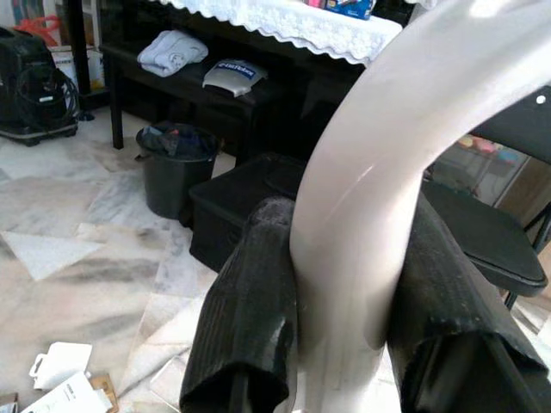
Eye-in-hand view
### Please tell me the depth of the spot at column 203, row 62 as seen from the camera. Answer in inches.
Its depth is about 49.8 inches.

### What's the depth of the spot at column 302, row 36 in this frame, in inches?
41.2 inches or so.

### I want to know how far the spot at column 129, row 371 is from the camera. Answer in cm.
Around 79.3 centimetres.

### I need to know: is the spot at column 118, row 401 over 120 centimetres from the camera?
no

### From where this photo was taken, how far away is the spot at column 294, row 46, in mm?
It's roughly 1084 millimetres from the lens.

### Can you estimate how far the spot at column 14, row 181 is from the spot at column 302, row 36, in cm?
Roughly 109.8 centimetres in a straight line.

